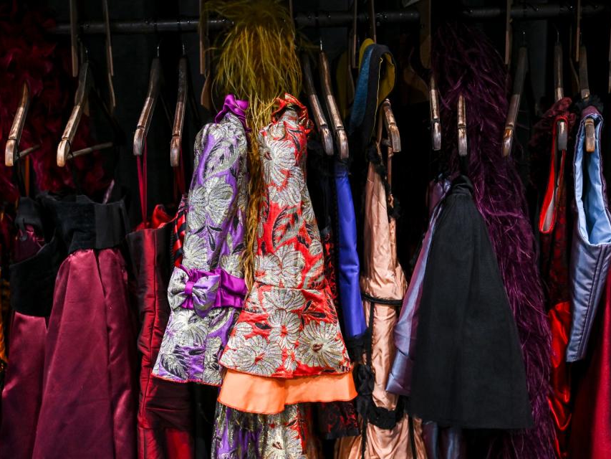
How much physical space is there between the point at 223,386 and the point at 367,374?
28 centimetres

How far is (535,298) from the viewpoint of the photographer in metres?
1.04

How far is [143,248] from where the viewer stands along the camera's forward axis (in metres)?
1.03

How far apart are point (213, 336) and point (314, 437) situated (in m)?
0.33

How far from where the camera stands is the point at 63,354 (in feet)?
3.25

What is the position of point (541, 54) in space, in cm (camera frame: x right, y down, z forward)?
(65, -48, 144)

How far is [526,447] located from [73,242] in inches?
38.3

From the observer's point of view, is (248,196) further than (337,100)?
No

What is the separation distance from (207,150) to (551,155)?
2.23 ft

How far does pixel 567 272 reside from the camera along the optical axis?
3.52 ft

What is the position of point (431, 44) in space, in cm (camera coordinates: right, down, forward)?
(26, -38, 107)

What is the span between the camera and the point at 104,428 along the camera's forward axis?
1008 millimetres

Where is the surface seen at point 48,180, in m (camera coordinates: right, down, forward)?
(-0.56, -0.11, 1.14)

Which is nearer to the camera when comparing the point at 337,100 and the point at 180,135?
the point at 180,135

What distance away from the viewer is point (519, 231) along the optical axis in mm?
1036

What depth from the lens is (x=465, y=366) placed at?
37.0 inches

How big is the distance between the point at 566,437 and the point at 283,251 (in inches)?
30.3

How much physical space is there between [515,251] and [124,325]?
30.8 inches

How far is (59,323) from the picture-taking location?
101 centimetres

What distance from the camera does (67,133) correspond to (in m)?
1.01
